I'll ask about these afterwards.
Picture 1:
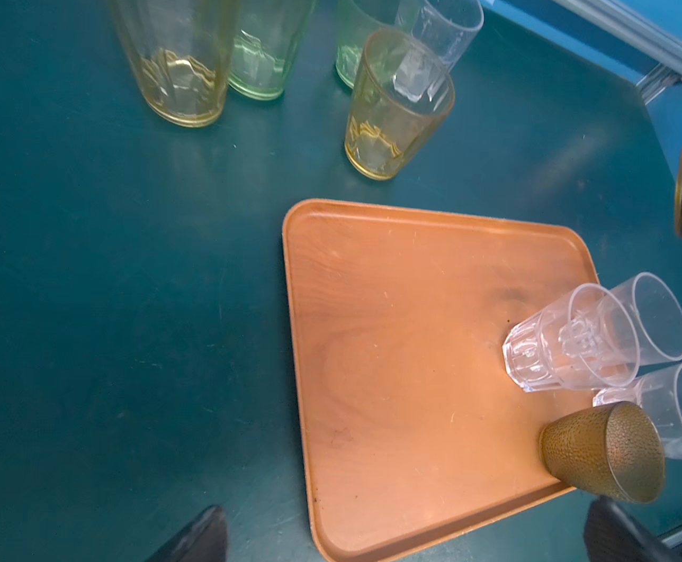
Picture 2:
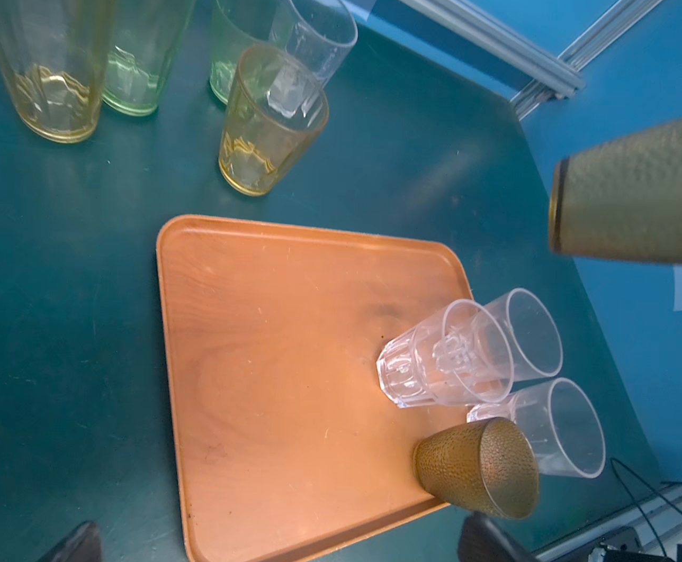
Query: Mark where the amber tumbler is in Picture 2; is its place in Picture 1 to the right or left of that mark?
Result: right
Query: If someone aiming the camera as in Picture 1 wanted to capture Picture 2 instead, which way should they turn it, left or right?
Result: right
